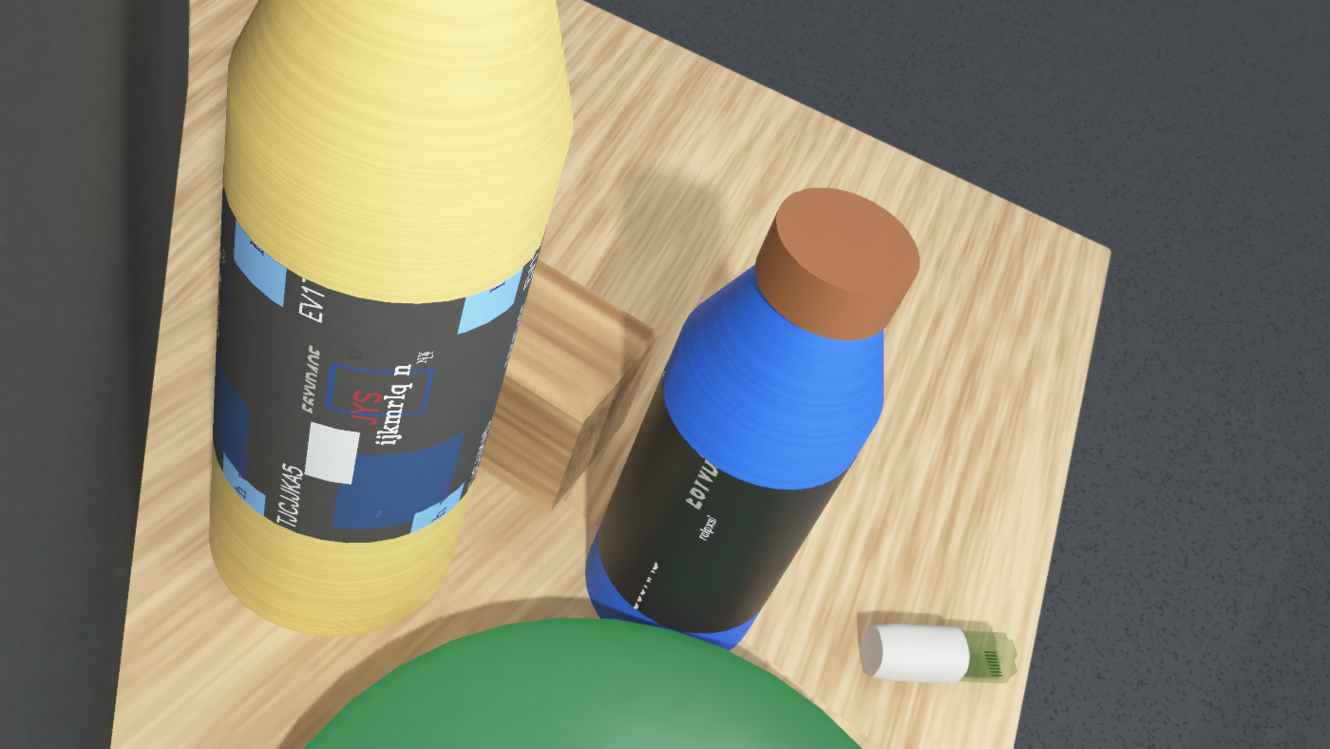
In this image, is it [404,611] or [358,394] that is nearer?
[358,394]

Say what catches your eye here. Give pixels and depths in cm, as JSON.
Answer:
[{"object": "block", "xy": [563, 387], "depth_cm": 32.6}, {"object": "plug", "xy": [937, 654], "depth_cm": 33.9}]

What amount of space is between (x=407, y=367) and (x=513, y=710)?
3.79 inches

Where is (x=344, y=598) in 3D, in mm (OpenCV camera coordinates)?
(-73, 51, 298)

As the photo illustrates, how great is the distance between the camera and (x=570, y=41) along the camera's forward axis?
0.499 m

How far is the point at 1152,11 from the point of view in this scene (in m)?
2.426

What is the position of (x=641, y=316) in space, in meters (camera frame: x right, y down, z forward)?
(-0.007, -0.018, 0.411)

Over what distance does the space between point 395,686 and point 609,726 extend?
51mm

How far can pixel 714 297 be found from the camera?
0.280 m

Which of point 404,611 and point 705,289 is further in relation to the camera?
point 705,289

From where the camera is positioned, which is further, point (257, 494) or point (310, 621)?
point (310, 621)

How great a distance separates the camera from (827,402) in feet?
0.869

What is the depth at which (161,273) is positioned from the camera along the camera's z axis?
34.7 cm

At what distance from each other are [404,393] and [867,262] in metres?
0.092

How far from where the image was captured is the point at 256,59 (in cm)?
21.1

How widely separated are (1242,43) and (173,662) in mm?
2545

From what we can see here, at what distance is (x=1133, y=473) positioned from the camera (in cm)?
158.0

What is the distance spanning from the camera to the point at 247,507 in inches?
11.10
